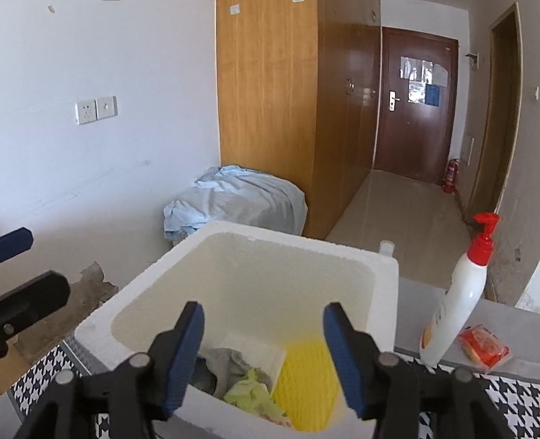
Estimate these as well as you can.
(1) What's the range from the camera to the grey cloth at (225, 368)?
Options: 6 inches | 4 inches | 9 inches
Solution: 9 inches
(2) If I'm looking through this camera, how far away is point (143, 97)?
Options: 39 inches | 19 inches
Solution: 39 inches
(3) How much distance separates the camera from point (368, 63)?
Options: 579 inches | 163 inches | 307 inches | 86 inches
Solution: 86 inches
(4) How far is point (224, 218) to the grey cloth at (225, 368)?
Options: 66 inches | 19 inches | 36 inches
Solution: 36 inches
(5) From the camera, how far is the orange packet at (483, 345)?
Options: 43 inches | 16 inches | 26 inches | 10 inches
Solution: 10 inches
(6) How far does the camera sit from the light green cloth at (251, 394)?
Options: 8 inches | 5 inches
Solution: 8 inches
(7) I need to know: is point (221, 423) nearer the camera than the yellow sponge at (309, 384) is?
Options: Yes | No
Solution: Yes
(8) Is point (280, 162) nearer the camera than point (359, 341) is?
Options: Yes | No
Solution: No
